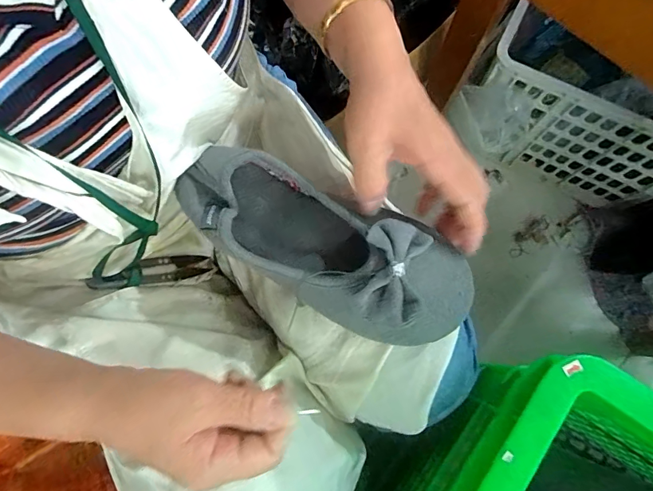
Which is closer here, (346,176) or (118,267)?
(118,267)

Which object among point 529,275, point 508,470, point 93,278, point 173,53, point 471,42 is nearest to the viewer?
point 173,53

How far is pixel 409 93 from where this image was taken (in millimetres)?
279

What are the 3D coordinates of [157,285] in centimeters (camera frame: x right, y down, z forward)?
(-15.1, 3.6, 37.4)

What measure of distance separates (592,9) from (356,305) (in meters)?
0.34

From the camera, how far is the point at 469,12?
48.1 centimetres

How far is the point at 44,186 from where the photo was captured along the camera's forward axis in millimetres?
225

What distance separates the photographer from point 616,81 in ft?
2.05

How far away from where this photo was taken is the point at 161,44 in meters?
0.22

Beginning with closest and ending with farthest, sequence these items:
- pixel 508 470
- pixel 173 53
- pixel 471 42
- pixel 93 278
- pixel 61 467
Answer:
pixel 173 53
pixel 508 470
pixel 93 278
pixel 471 42
pixel 61 467

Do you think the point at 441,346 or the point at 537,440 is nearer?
the point at 537,440

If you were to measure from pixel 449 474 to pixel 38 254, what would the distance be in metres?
0.38

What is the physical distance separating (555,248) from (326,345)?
26.42 inches

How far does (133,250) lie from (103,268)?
25 mm

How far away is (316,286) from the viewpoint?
296 mm

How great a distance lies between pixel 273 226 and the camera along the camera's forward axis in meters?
0.34

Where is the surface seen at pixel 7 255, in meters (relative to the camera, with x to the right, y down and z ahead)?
(-0.240, 0.008, 0.316)

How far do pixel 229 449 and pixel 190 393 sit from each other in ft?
0.13

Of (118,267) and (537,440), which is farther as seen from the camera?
(118,267)

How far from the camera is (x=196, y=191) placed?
12.74 inches

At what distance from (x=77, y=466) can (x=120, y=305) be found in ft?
1.71

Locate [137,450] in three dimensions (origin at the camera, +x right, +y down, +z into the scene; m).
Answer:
(-0.108, 0.117, 0.239)

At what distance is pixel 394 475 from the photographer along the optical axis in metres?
0.49
